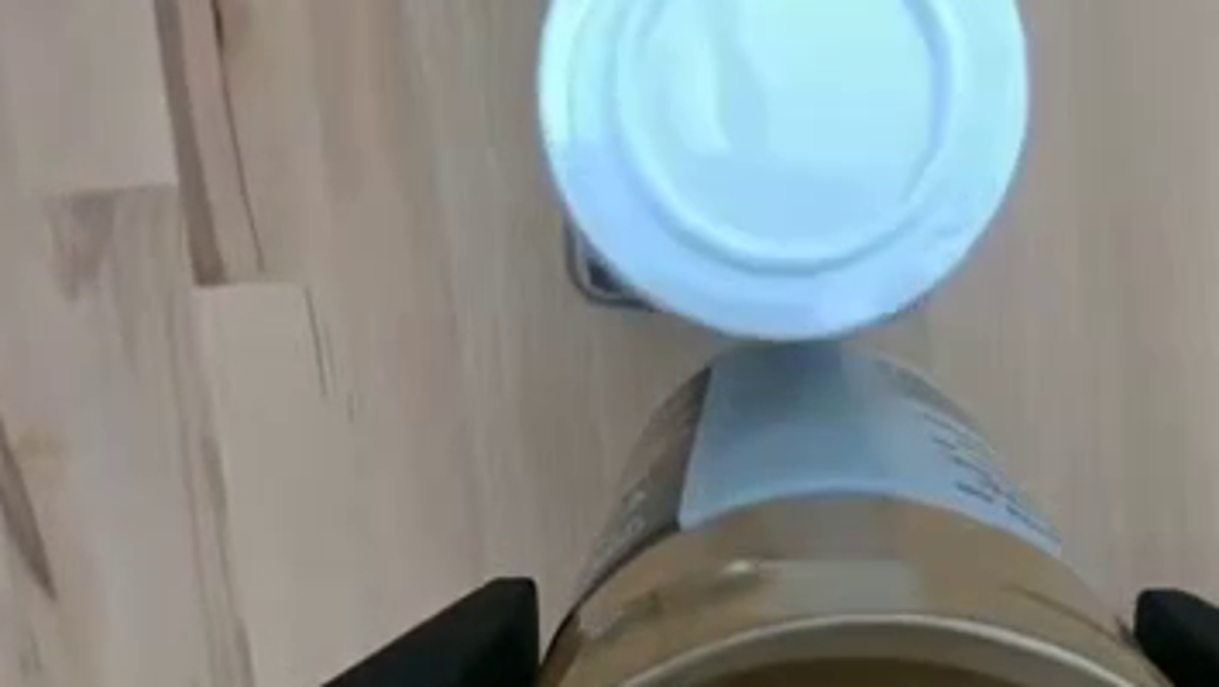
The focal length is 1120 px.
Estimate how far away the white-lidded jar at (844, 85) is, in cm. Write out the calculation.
Physical size ≈ 4.5 cm
Endpoints: (537, 85), (1028, 85)
Size in the image = 1028 - 537 = 491 px
Distance from the camera = focal length × physical size / size in the image = 1120 × 4.5 / 491 = 10.3 cm
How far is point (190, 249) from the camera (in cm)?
33.9
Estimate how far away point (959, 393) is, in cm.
21.5
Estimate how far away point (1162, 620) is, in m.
0.099
